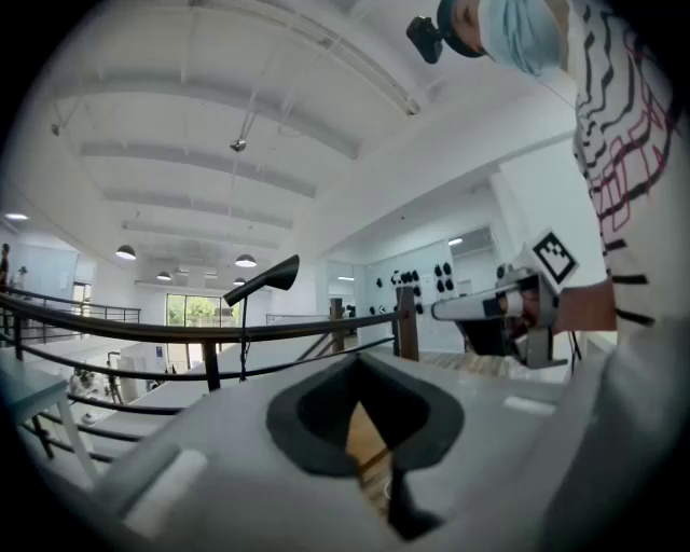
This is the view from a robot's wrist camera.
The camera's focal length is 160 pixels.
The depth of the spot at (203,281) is 16.2 feet.
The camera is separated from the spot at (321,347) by 8.6 feet.
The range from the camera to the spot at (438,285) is 11.3 feet.
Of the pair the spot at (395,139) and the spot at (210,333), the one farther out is the spot at (395,139).
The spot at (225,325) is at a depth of 17.3 feet.
